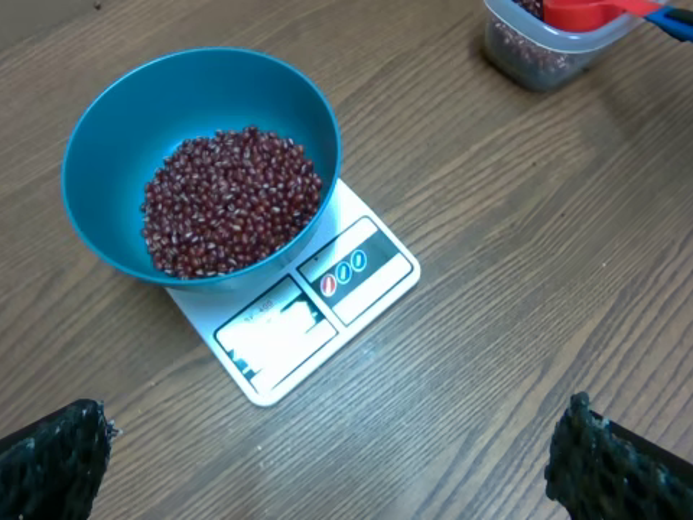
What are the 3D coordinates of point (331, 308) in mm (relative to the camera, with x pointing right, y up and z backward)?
(-11, -34, -329)

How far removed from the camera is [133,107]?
1.054ft

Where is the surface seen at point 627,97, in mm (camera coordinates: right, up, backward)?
(254, 147, -426)

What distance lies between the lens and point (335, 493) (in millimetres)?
297

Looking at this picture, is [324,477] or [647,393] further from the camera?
[647,393]

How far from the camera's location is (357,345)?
0.34m

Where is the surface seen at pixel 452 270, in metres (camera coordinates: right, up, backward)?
(0.081, -0.008, -0.359)

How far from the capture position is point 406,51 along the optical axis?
1.473ft

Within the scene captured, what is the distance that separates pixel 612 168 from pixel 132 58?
17.70 inches

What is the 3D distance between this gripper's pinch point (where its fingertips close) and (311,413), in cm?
23.3

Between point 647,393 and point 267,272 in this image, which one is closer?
point 267,272

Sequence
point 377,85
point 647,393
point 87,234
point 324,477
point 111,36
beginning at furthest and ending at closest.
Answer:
1. point 111,36
2. point 377,85
3. point 647,393
4. point 324,477
5. point 87,234

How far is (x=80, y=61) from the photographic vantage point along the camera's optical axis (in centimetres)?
44.7

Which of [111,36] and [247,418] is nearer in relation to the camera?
[247,418]

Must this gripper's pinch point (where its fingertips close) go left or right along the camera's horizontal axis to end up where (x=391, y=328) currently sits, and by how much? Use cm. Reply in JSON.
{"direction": "right", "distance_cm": 3.6}

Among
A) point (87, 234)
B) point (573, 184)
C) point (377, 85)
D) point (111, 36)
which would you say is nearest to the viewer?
point (87, 234)

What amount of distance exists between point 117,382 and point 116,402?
0.54 inches

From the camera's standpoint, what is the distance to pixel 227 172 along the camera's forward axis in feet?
1.08

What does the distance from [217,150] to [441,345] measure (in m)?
0.21

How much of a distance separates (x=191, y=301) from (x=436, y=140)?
0.24m

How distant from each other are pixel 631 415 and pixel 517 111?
261 mm

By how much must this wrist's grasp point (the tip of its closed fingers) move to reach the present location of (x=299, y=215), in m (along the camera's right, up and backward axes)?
(-0.028, 0.063, -0.217)

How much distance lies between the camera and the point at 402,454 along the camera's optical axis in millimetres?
307

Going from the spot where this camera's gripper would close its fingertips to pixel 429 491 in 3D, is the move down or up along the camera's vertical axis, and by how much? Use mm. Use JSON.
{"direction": "down", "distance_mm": 114}

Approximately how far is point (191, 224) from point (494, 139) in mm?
263

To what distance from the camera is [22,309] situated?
34.6cm

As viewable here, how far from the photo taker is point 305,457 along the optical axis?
0.31 meters
